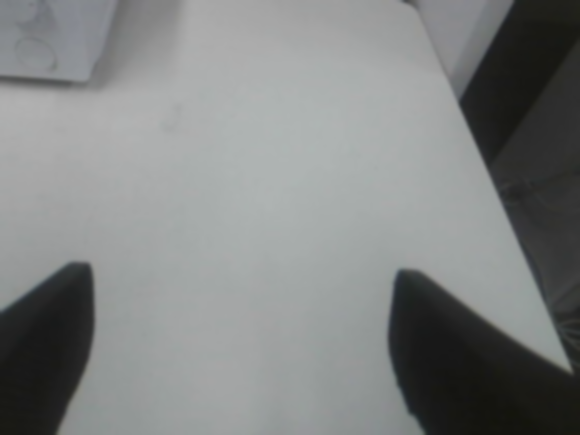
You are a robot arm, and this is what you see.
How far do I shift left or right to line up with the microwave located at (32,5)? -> left 17.3 centimetres
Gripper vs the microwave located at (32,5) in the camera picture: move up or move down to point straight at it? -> up
